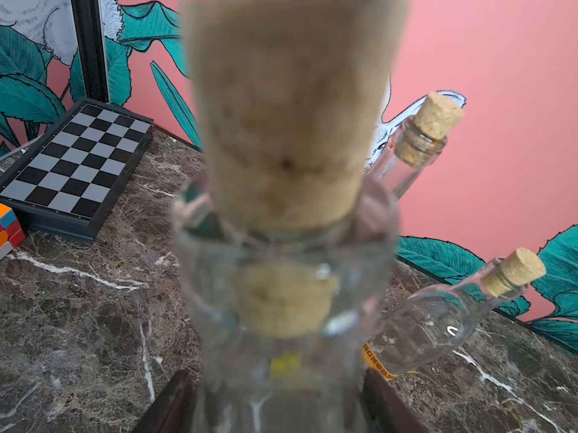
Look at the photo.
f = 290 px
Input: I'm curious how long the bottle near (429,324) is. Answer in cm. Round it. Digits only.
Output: 19
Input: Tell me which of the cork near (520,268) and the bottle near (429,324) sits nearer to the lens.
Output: cork
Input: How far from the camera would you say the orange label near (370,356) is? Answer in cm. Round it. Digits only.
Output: 32
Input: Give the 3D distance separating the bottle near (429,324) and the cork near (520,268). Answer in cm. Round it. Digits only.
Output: 9
